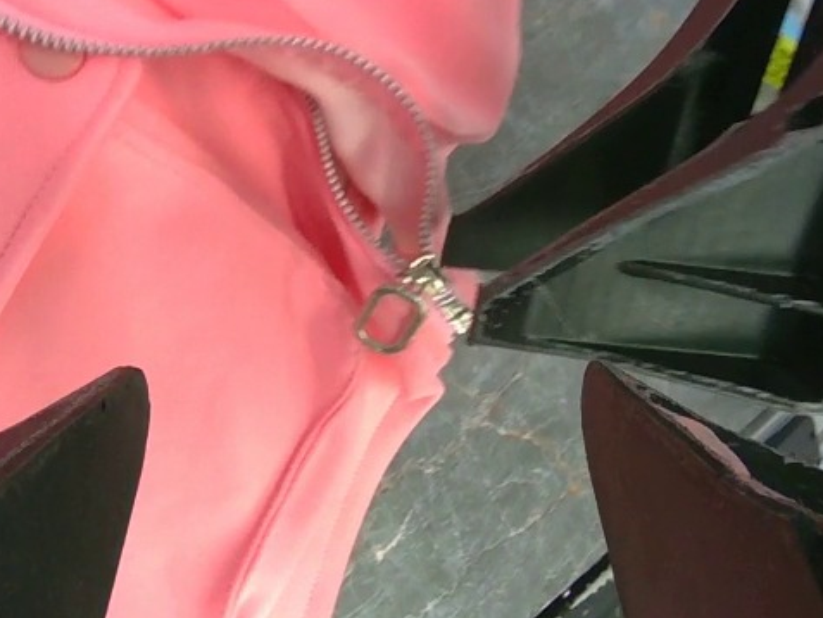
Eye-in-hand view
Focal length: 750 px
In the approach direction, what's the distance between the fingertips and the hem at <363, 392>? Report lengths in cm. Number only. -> 5.4
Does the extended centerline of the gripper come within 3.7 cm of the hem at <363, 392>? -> Nope
